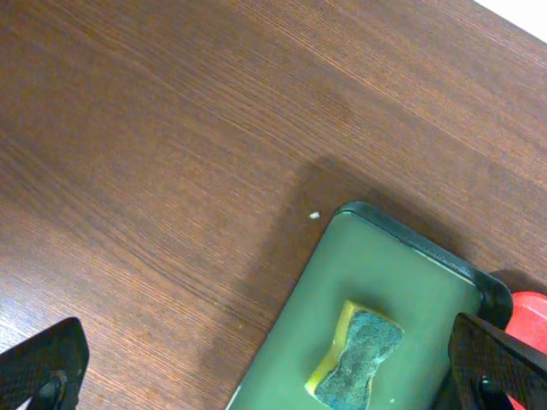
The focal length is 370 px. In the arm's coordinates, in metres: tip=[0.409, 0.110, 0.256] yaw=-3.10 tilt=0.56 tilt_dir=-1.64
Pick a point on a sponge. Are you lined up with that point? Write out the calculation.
Sponge: at (367, 337)
Spot straight below the gripper: (250, 268)
Gap right in the image ≈ 0.109 m
Gap up in the image ≈ -0.061 m
Image right, in the arm's axes = (cos(yaw), sin(yaw)) = (cos(-3.10), sin(-3.10)) = (-0.999, -0.042)
Image up, in the arm's axes = (-sin(yaw), cos(yaw)) = (0.042, -0.999)
Move = gap right × image right + gap up × image up = 0.109 × (-0.999, -0.042) + (-0.061) × (0.042, -0.999) = (-0.111, 0.056) m
Target = tip + move = (0.409, 0.110) + (-0.111, 0.056) = (0.298, 0.166) m
Length of the move = √((-0.111)² + 0.056²) = 0.124 m
Lined up (within 0.02 m)? 0.124 ≥ 0.02, so no
